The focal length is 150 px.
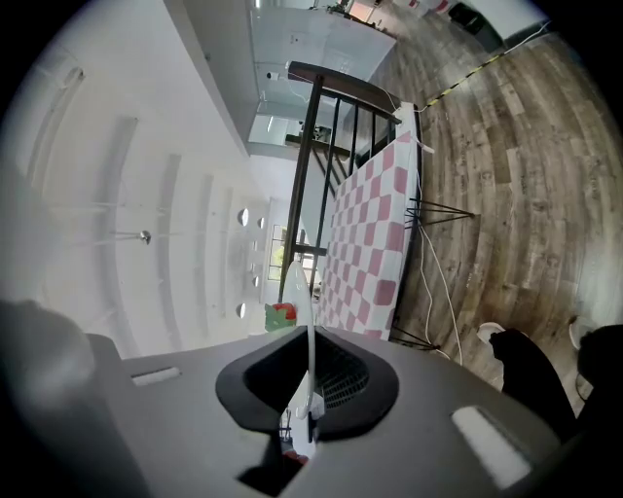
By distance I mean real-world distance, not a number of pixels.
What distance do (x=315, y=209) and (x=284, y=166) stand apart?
2.01m

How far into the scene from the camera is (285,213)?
6.25 m

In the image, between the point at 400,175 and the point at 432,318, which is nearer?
the point at 400,175

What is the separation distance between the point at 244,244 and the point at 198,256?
7.647 feet

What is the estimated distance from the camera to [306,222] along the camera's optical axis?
2439 mm

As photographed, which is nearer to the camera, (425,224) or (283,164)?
(425,224)

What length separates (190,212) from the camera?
3068mm

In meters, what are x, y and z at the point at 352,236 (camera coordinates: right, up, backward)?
(0.183, 0.067, -0.649)

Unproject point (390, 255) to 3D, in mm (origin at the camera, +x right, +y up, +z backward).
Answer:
(238, -11, -416)

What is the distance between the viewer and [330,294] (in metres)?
0.83

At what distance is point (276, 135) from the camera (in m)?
3.49

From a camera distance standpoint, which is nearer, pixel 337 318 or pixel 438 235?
pixel 337 318

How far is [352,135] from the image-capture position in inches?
41.38

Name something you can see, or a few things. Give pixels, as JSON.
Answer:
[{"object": "plate", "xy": [295, 291]}, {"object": "strawberry", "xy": [281, 314]}]

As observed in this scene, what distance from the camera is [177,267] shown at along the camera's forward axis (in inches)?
112.73

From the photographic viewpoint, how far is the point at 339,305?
694 mm

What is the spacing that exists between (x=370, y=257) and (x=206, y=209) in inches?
189.82

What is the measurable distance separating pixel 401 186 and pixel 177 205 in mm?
4015
